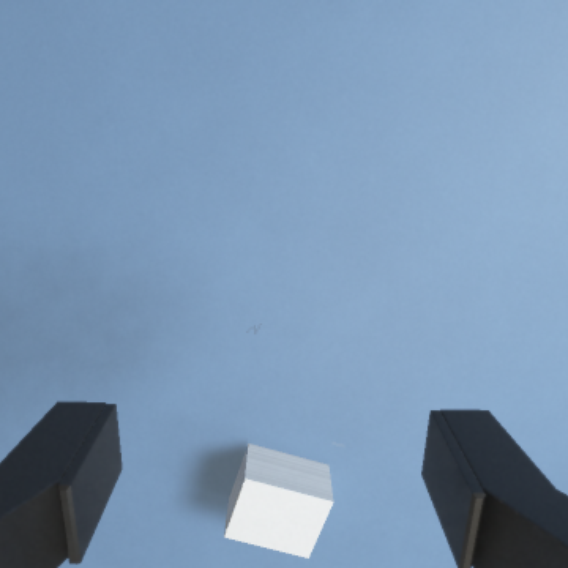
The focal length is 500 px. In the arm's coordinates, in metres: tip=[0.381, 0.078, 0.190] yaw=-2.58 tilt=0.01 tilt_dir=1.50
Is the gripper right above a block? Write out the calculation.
Block: pixel (278, 500)
Where the gripper would land: (278, 284)
Error right in the image: about 0.002 m
Error up in the image: about -0.081 m
Image right, in the arm's axes = (cos(yaw), sin(yaw)) = (cos(-2.58), sin(-2.58)) = (-0.846, -0.533)
Image up, in the arm's axes = (-sin(yaw), cos(yaw)) = (0.533, -0.846)
Move = error right * image right + error up * image up = 0.002 * (-0.846, -0.533) + (-0.081) * (0.533, -0.846) = (-0.045, 0.067) m
Goal = tip + move = (0.381, 0.078) + (-0.045, 0.067) = (0.336, 0.145) m
Distance to move = sqrt((-0.045)^2 + 0.067^2) = 0.081 m
Lined up (within 0.02 m)? 0.081 >= 0.02, so no
